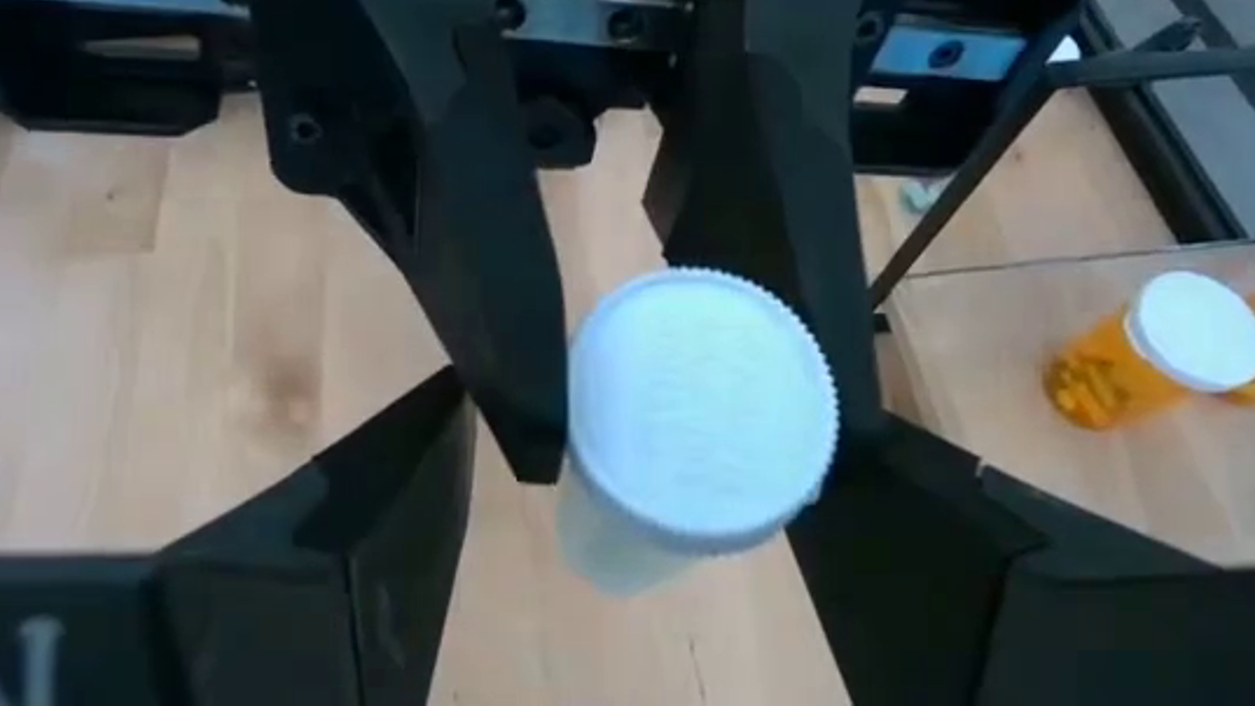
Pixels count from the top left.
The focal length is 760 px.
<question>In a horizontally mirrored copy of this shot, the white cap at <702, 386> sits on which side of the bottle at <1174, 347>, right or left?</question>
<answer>right</answer>
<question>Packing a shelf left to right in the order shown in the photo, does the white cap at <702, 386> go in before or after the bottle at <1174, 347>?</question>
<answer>before</answer>
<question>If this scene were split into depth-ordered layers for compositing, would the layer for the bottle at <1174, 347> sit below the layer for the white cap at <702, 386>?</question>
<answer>yes</answer>
